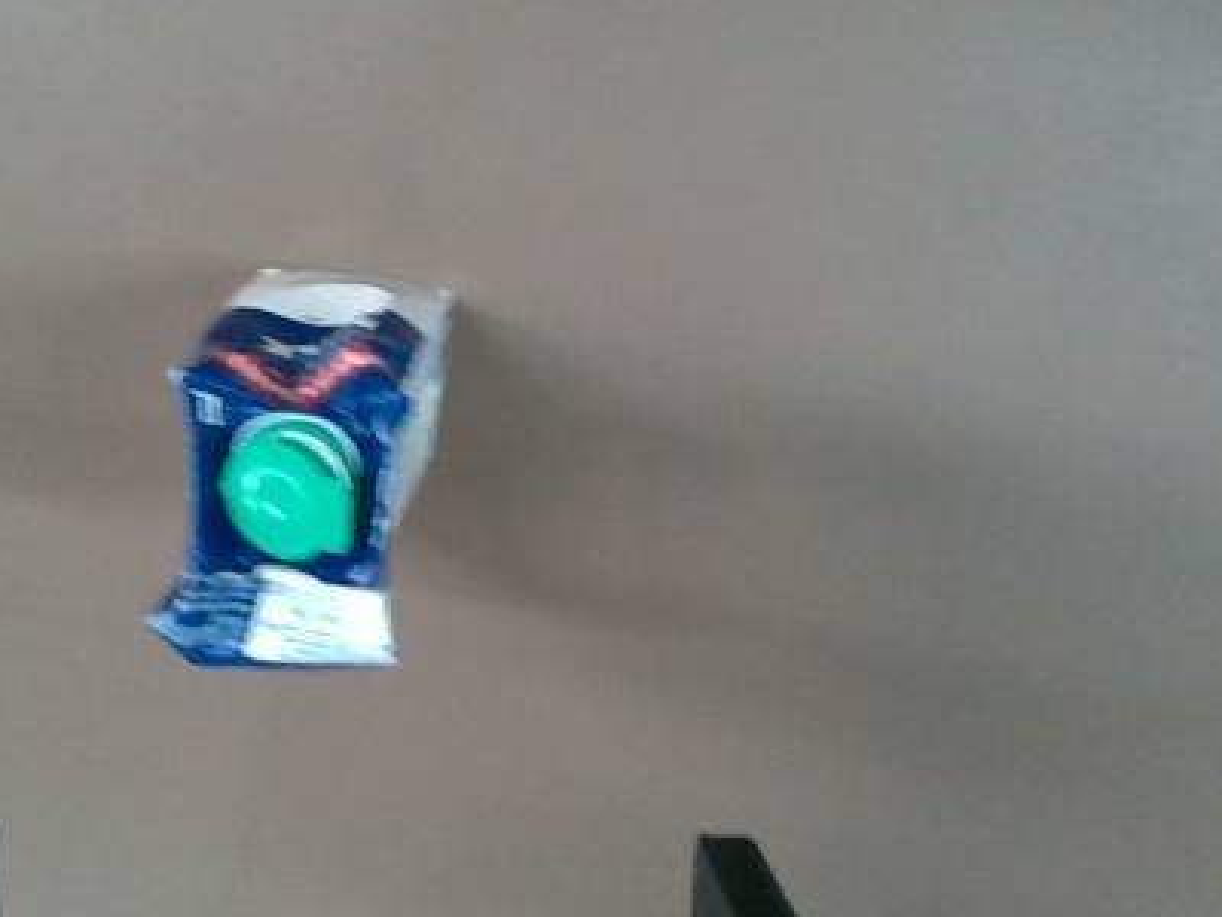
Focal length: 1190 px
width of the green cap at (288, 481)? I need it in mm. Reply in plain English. The real width of the green cap at (288, 481) is roughly 34 mm.
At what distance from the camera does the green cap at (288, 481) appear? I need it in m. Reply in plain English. The camera is separated from the green cap at (288, 481) by 0.281 m.
